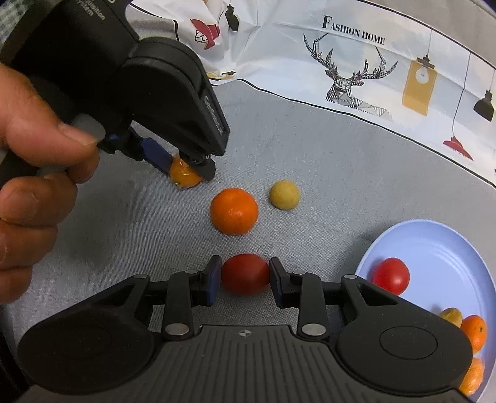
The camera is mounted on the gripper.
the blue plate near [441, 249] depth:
16.3 cm
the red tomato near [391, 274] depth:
14.0 cm
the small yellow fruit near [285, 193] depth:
19.5 cm
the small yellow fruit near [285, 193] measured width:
2.7 cm
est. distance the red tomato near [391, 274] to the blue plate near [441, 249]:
8.8 cm
